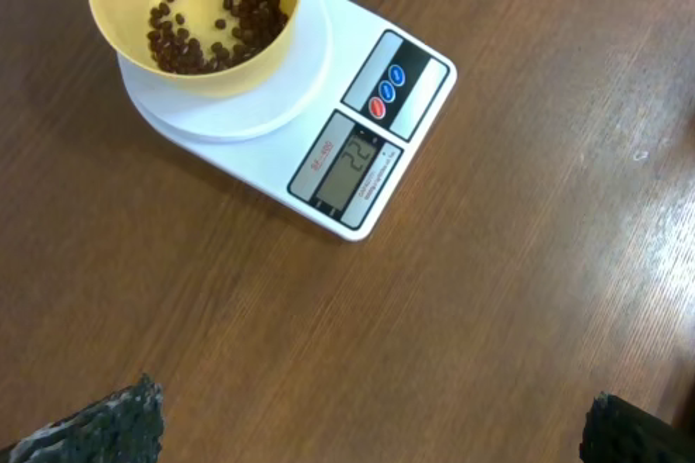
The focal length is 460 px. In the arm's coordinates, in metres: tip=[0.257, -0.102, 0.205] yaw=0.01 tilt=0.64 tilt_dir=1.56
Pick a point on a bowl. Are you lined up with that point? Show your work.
Bowl: at (203, 85)
Where the gripper would land if lowered straight down: (373, 364)
Error right in the picture ≈ -0.099 m
Error up in the picture ≈ 0.158 m
Picture right, in the arm's axes = (cos(yaw), sin(yaw)) = (cos(0.01), sin(0.01)) = (1.000, 0.010)
Picture up, in the arm's axes = (-sin(yaw), cos(yaw)) = (-0.010, 1.000)
Move = error right · picture right + error up · picture up = -0.099 · (1.000, 0.010) + 0.158 · (-0.010, 1.000) = (-0.101, 0.157) m
New position = tip + move = (0.257, -0.102) + (-0.101, 0.157) = (0.156, 0.055) m
Distance to move = √((-0.101)² + 0.157²) = 0.187 m
Lined up (within 0.02 m)? 0.187 ≥ 0.02, so no
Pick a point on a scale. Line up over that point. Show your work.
Scale: at (318, 135)
Where the gripper would land if lowered straight down: (373, 364)
Error right in the picture ≈ -0.038 m
Error up in the picture ≈ 0.152 m
Picture right, in the arm's axes = (cos(yaw), sin(yaw)) = (cos(0.01), sin(0.01)) = (1.000, 0.010)
Picture up, in the arm's axes = (-sin(yaw), cos(yaw)) = (-0.010, 1.000)
Move = error right · picture right + error up · picture up = -0.038 · (1.000, 0.010) + 0.152 · (-0.010, 1.000) = (-0.040, 0.152) m
New position = tip + move = (0.257, -0.102) + (-0.040, 0.152) = (0.217, 0.050) m
Distance to move = √((-0.040)² + 0.152²) = 0.157 m
Lined up before moving (within 0.02 m)? 0.157 ≥ 0.02, so no
